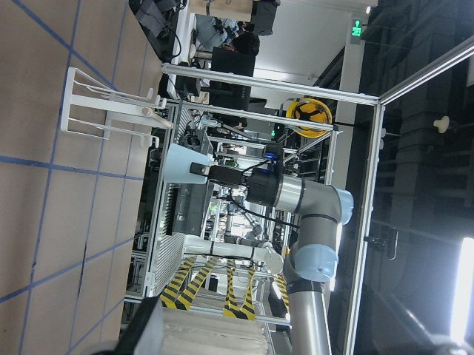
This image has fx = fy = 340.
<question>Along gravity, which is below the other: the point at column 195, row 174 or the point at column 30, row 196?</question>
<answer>point at column 30, row 196</answer>
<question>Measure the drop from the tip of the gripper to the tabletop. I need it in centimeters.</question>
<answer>38.2</answer>
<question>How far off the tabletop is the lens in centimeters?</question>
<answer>36.3</answer>
